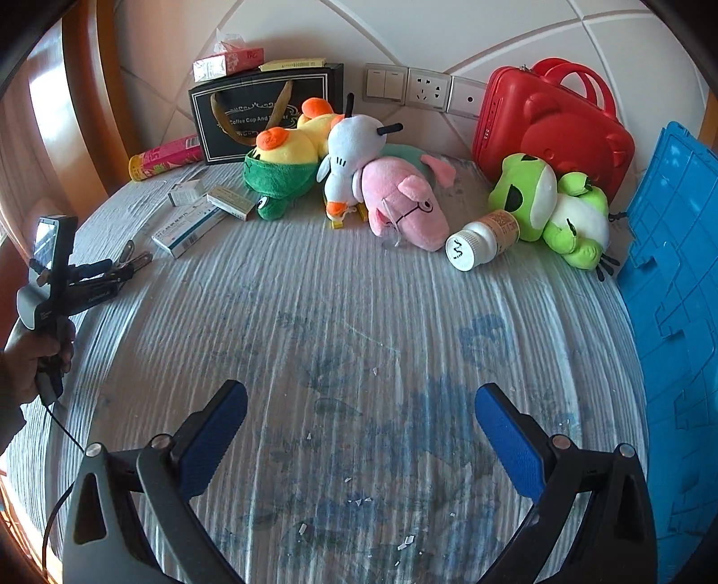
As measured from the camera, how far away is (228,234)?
0.333m

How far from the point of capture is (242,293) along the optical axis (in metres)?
0.278

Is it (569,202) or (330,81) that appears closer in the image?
(569,202)

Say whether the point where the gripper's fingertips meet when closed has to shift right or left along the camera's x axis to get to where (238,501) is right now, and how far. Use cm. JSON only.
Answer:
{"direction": "left", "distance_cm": 9.7}

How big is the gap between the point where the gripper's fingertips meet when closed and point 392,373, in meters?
0.113

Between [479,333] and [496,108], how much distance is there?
0.350 m

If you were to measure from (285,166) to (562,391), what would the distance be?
1.337ft

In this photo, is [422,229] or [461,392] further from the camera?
[422,229]

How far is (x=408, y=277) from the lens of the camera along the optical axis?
0.298 m

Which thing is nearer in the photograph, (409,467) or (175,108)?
(409,467)

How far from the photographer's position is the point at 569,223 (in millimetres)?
268

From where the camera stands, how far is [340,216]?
0.332 m

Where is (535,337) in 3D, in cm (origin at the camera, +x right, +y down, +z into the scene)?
(19.5, 3.6, 26.0)

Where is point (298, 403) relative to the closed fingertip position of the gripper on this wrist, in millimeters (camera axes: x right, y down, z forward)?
(-51, 46, 88)

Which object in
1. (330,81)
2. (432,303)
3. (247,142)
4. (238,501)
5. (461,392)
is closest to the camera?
(238,501)

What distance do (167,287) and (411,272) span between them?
11.51 inches

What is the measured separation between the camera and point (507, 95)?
0.917 feet

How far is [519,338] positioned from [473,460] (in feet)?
0.456

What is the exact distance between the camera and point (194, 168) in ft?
1.489

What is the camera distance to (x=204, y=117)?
363 mm

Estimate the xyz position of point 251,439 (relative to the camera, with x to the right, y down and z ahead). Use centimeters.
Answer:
(-8.8, 11.0, 19.7)

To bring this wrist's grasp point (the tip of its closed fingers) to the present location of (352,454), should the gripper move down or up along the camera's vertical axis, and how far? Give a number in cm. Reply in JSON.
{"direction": "down", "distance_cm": 8.1}

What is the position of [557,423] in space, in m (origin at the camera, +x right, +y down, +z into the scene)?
(0.197, 0.118, 0.203)

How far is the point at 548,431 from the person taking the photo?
0.655 feet

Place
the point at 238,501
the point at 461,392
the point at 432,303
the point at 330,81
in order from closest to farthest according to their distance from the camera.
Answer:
the point at 238,501 < the point at 461,392 < the point at 432,303 < the point at 330,81

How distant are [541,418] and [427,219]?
23.8cm

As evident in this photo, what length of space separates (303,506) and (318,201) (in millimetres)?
364
